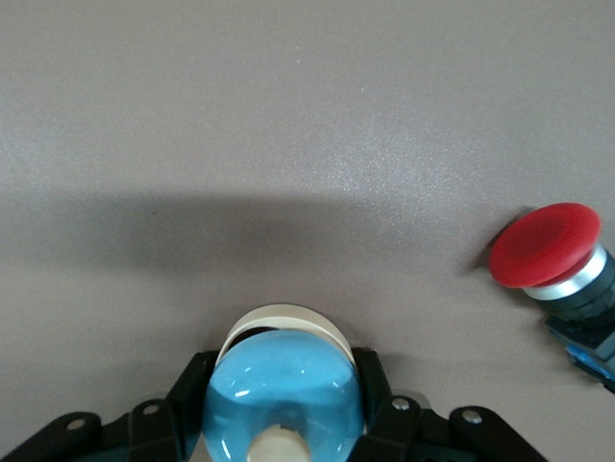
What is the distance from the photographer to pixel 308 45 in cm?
14.2

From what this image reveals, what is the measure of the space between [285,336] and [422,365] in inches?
2.46

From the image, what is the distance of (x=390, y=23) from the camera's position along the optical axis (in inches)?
5.58

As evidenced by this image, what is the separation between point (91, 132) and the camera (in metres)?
0.144

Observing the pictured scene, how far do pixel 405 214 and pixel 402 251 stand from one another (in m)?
0.015

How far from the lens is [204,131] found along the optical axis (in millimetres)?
144

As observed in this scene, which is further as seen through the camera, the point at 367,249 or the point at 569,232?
the point at 367,249

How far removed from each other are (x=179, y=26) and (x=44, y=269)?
10.9cm

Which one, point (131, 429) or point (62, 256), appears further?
point (62, 256)

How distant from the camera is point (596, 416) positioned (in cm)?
15.4

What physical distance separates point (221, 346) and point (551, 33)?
0.586 feet

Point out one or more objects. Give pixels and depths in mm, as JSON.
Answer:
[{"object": "red push button", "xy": [548, 252], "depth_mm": 119}]

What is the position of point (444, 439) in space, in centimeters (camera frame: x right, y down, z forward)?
(3.8, 5.8, 10.3)

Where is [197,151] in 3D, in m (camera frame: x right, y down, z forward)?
(-0.044, -0.031, 0.145)

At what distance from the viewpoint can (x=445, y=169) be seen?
14.6cm

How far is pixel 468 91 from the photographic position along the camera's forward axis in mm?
144

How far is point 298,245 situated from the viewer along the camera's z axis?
0.148 metres

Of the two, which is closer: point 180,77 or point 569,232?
point 569,232
